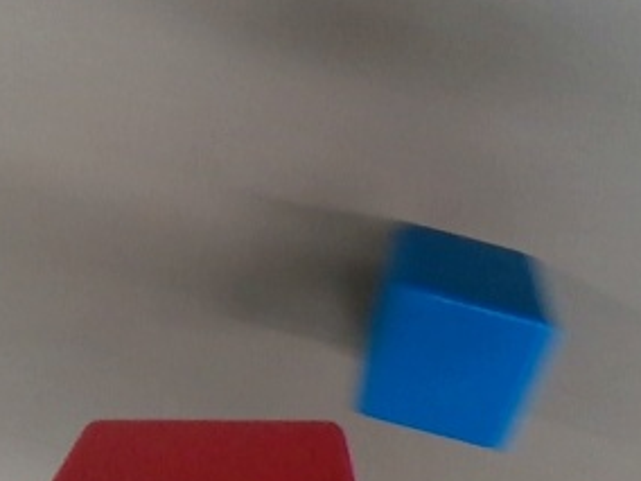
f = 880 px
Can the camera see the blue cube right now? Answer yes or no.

Yes

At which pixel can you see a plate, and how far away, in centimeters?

Not in this picture

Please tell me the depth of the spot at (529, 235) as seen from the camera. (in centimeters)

30.3 cm

